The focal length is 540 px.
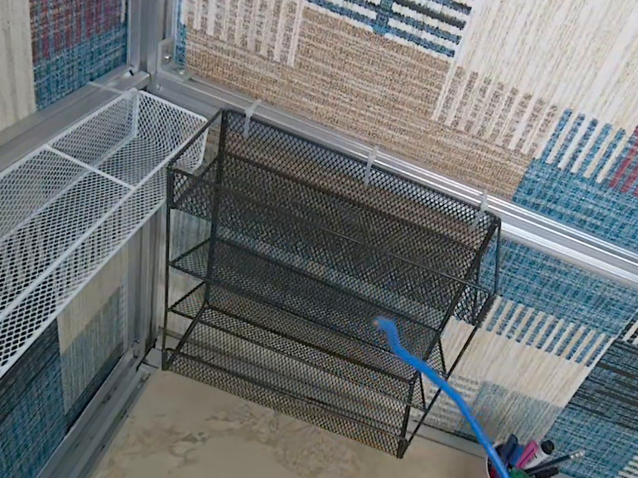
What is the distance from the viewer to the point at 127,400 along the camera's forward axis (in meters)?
0.765

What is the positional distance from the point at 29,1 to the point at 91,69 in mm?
117

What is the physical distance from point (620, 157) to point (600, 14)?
0.474 feet

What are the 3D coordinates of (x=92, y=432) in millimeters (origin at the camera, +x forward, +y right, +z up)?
(743, -291, -240)

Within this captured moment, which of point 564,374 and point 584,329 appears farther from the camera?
point 564,374

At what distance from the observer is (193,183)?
528 millimetres

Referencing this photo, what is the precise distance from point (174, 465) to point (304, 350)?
0.705 feet

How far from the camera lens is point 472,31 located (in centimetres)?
52.0

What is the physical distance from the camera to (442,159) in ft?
1.978

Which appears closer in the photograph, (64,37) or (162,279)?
(64,37)

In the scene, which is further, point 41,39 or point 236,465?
point 236,465

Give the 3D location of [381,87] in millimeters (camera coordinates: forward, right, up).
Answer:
(578, 71, 152)

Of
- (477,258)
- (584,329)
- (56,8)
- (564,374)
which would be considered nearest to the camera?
(56,8)

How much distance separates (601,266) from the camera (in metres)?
0.570

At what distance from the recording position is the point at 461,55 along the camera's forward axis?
21.04 inches

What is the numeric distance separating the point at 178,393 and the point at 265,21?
1.585 ft

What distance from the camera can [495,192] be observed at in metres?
0.606

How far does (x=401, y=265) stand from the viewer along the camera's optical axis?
656 millimetres

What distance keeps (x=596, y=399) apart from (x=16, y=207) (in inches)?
29.19

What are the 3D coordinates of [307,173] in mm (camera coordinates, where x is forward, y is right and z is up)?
(623, -9, 69)

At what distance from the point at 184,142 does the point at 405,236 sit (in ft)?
0.847

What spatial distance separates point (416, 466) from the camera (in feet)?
2.477

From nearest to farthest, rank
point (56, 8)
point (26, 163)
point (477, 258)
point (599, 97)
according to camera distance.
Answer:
point (26, 163)
point (56, 8)
point (599, 97)
point (477, 258)
